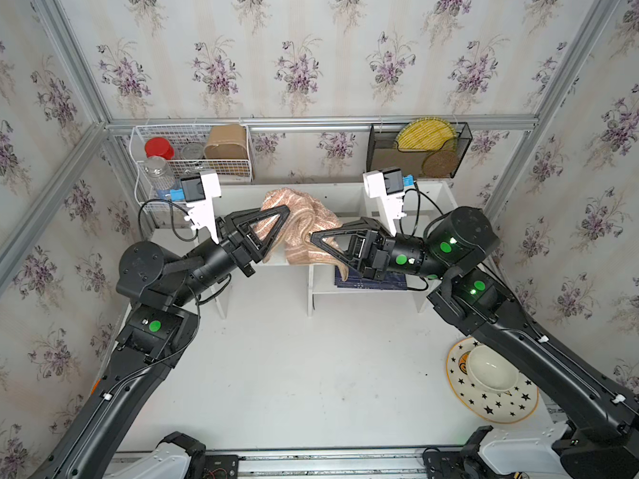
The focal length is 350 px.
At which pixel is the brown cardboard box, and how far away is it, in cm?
(229, 142), 88.4 cm
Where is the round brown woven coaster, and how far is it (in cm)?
(438, 164), 99.1 cm
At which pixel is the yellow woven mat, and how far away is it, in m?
(420, 135), 0.967 m
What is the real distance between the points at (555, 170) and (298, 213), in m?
0.869
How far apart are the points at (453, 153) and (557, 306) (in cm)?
51.0
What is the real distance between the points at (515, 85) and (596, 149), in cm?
25.8
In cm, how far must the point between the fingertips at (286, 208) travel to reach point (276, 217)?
2.1
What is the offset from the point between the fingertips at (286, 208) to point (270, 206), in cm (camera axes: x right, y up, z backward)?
-2.1, 0.1, 1.0
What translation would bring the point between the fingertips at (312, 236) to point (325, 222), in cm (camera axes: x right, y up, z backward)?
1.8, 2.1, 0.1
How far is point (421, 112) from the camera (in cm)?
98.0
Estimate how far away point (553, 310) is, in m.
0.967
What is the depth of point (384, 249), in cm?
44.9
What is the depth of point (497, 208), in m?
1.202
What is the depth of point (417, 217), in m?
0.454
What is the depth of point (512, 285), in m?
1.128
